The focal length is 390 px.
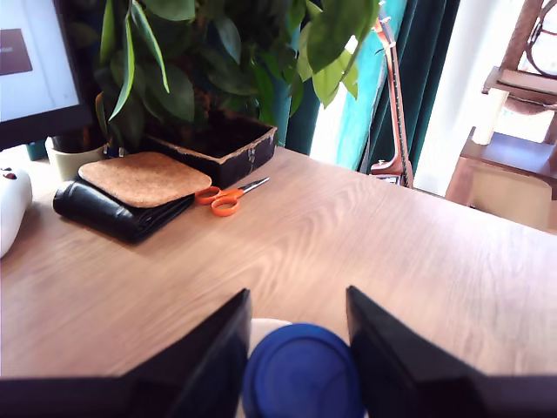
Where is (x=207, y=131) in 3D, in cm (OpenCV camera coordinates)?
(-9.4, -9.6, 50.2)

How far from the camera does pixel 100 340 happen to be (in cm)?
27.1

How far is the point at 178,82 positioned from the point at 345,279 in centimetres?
23.7

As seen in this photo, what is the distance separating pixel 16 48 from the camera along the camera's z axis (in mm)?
251

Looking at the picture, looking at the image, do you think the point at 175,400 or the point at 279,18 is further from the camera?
the point at 279,18

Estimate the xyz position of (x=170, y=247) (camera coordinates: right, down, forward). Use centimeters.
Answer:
(-10.1, 3.7, 35.8)

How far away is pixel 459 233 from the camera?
16.23 inches

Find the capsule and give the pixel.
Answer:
(303, 373)

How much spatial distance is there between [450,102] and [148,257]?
1.61 m

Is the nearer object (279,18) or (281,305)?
(281,305)

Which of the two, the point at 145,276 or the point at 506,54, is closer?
the point at 145,276

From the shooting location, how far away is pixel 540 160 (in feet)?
4.45

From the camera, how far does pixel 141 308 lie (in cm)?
29.7

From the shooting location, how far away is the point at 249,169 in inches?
18.69

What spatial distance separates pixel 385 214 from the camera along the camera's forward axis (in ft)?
1.42

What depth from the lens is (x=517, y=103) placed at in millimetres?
1520

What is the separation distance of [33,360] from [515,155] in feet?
4.98

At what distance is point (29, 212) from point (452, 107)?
1641 mm
